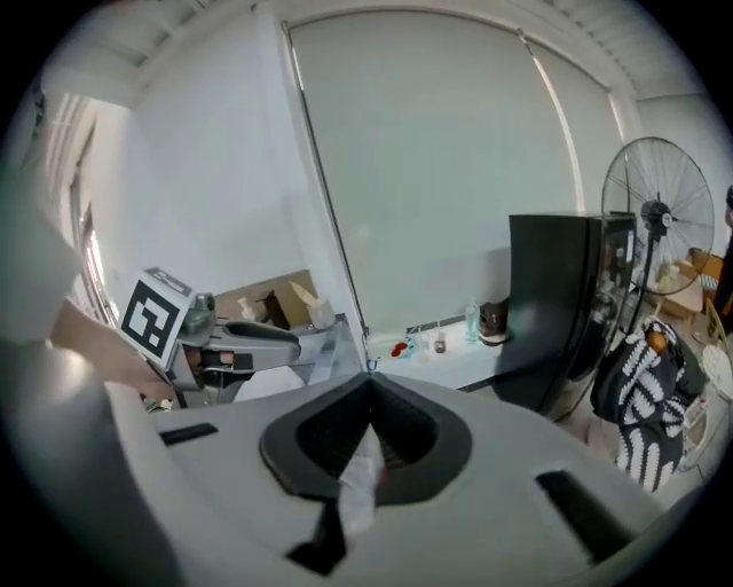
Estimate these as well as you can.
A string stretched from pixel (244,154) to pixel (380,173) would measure 61 centimetres.
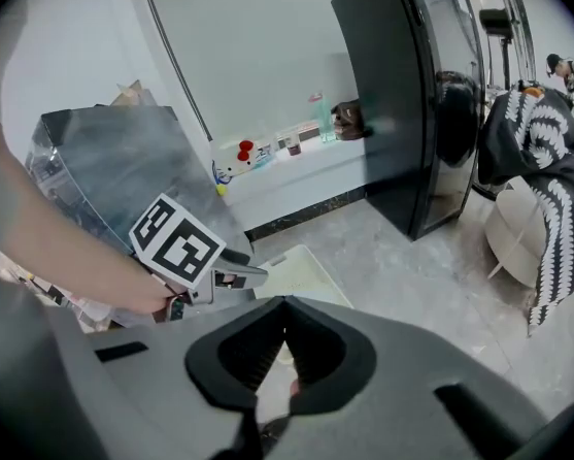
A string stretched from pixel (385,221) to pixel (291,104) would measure 81 centimetres.
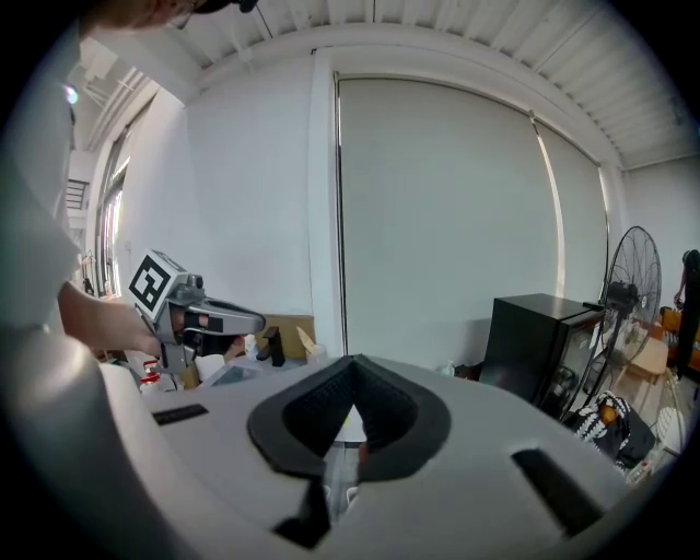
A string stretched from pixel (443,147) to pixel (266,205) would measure 108 centimetres.
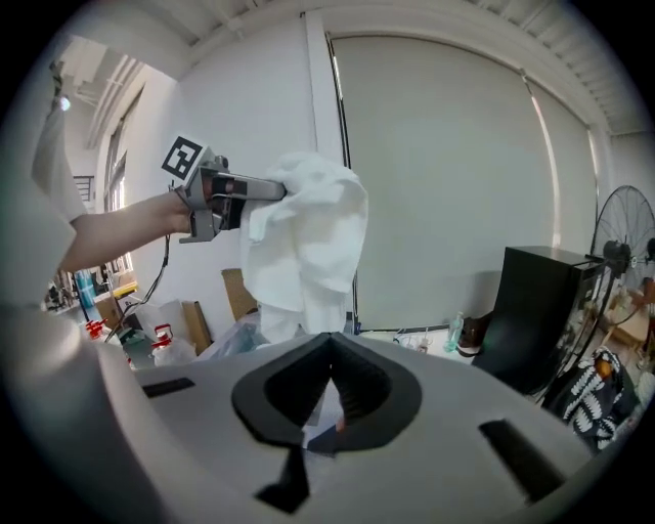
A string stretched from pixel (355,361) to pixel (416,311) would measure 99 centimetres.
